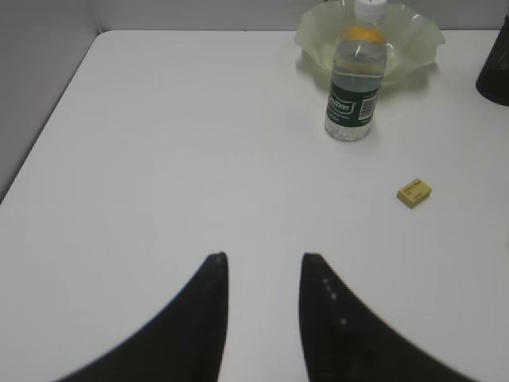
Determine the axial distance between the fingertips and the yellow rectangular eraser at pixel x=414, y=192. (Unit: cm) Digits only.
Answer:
29.6
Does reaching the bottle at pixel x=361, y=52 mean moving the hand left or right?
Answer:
right
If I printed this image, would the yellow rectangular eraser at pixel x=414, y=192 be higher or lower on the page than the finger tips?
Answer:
higher
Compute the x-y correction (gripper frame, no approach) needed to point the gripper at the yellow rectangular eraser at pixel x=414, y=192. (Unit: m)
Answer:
right by 0.171, down by 0.098
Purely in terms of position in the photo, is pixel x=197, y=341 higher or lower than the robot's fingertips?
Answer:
lower
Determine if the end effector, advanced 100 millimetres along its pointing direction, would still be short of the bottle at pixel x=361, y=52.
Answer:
yes
